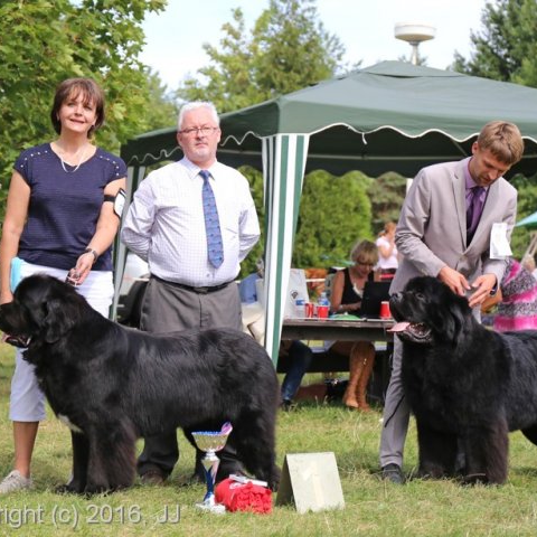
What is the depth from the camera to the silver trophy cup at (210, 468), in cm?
400.8
